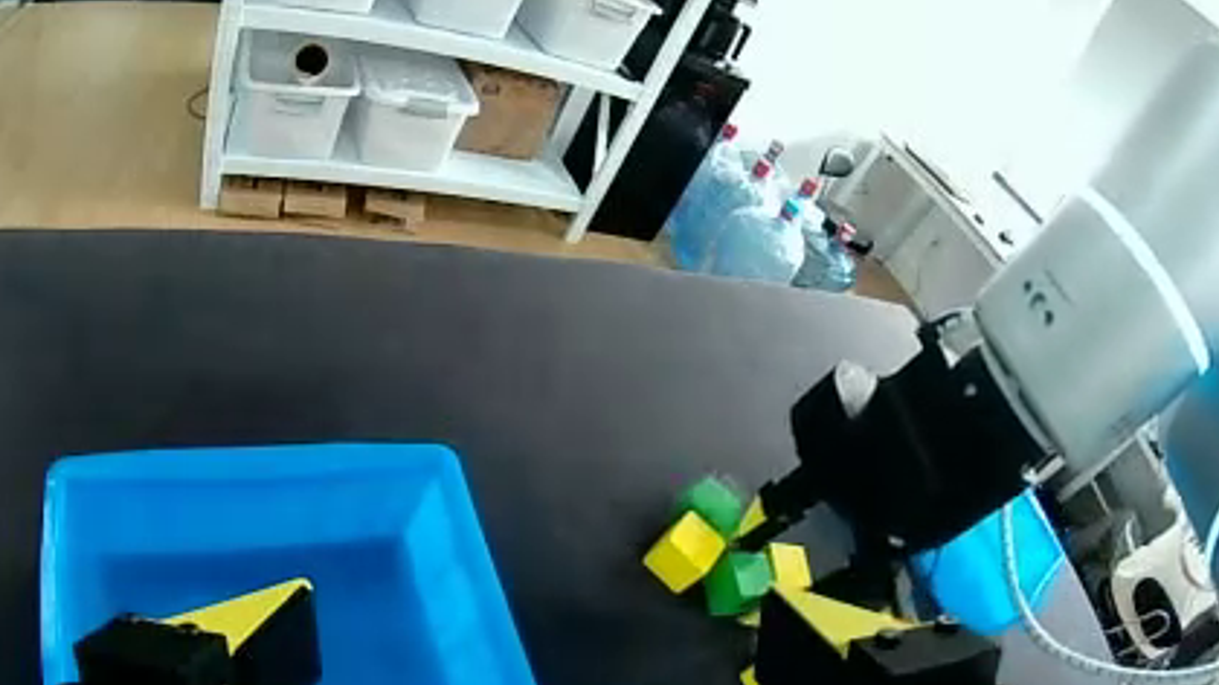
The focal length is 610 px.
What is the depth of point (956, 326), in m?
0.237
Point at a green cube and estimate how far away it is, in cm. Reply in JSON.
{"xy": [735, 581], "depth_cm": 31.9}
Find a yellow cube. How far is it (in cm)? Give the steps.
Pixel: (692, 544)
Opposite edges: (660, 579), (713, 525)
Apparent size = √((713 - 660)² + (579 - 525)²) = 76 px
Real size ≈ 4.3 cm
Depth = focal length · real size / apparent size = 610 · 4.3 / 76 = 34.5 cm
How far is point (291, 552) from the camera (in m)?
0.260
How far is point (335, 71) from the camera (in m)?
1.318
